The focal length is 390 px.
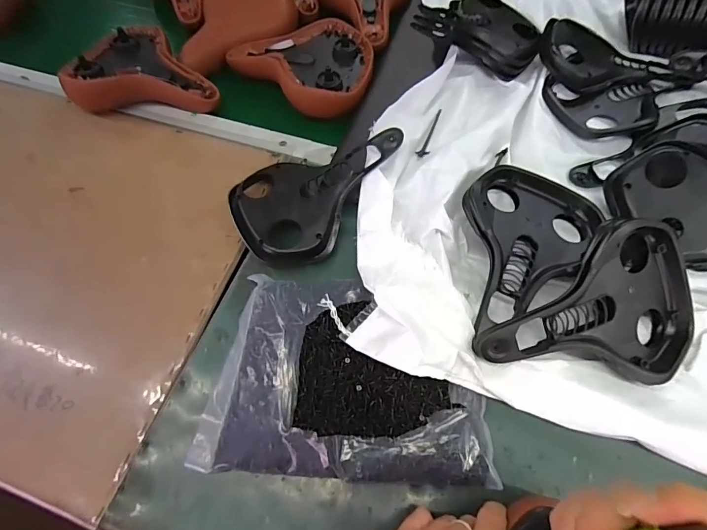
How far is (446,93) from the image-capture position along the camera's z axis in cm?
62.7

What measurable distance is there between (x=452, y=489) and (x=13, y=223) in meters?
0.701

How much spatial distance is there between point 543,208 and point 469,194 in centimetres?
10.8

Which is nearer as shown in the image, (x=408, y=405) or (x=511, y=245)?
(x=408, y=405)

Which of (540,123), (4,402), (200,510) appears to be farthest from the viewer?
(540,123)

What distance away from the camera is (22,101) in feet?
2.262

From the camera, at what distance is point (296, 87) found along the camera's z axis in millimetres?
603

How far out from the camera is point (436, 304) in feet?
1.374

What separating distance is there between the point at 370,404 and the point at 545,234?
295 millimetres

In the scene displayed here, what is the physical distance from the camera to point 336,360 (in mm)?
432

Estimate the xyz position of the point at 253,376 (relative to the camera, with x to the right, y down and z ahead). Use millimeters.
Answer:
(-107, 118, 416)

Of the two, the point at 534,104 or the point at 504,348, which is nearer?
the point at 504,348

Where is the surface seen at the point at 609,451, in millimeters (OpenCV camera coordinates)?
(265, 193, 404)

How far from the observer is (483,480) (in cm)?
38.3

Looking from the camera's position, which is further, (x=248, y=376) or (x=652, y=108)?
(x=652, y=108)

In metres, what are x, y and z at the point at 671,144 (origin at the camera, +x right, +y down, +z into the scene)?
(0.399, -0.151, 0.491)

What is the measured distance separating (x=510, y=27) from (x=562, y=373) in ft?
1.787

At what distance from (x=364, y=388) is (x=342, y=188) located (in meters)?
0.254

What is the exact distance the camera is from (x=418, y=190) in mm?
511

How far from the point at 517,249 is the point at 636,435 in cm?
22.5

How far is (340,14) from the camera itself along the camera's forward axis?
75.2 cm

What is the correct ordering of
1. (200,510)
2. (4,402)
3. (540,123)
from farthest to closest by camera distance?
1. (540,123)
2. (4,402)
3. (200,510)

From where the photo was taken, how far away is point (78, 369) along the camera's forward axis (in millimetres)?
473
